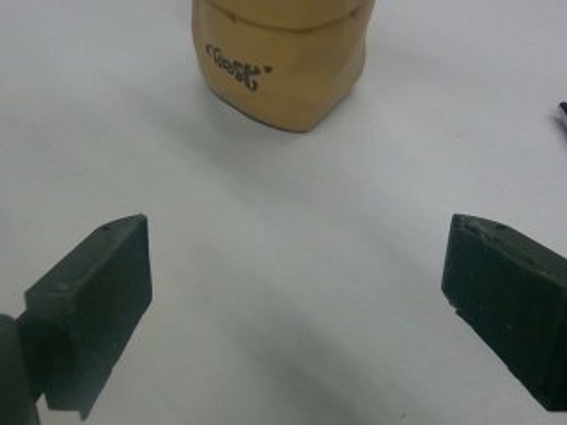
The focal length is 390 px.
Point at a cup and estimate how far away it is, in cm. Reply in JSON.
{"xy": [282, 57], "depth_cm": 15.2}
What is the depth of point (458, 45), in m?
0.22
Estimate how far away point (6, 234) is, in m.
0.17
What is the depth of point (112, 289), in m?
0.08
